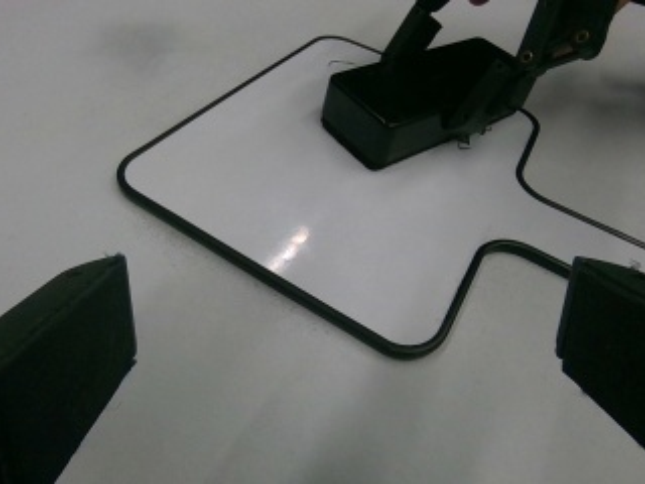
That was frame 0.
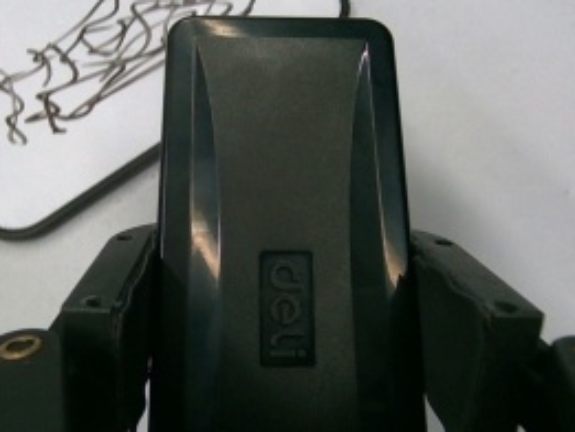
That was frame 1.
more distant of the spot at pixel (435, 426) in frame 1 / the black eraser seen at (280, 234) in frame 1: spot at pixel (435, 426) in frame 1
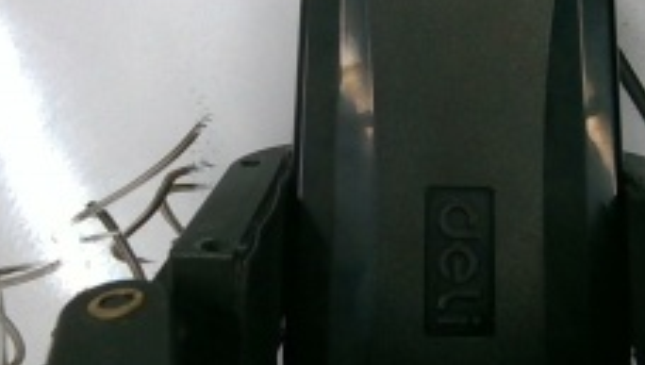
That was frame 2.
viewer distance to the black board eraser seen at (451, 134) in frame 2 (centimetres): 8.0
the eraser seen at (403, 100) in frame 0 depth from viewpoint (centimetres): 22.3
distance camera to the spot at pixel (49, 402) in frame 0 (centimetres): 6.2
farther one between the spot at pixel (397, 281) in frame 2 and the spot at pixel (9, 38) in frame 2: spot at pixel (9, 38) in frame 2
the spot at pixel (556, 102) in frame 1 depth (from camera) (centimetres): 18.0
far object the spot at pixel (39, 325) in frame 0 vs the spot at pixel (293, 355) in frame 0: spot at pixel (293, 355) in frame 0
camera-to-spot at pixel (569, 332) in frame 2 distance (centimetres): 7.6
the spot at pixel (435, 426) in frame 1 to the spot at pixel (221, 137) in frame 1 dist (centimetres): 10.1
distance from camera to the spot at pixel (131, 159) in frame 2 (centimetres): 12.1
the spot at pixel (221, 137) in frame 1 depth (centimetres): 8.4
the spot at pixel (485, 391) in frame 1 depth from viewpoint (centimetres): 6.7
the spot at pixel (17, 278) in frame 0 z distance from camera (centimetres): 16.0
